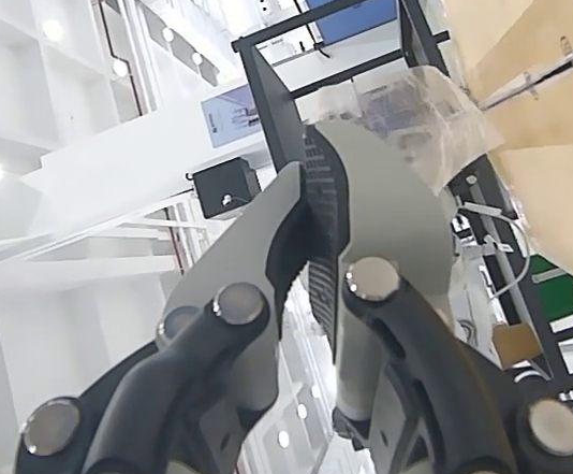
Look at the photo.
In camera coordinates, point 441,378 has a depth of 7 centimeters.
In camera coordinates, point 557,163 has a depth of 25 centimeters.
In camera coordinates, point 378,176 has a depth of 10 centimeters.
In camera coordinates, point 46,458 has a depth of 7 centimeters.
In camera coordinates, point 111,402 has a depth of 8 centimeters.
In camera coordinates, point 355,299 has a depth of 9 centimeters.
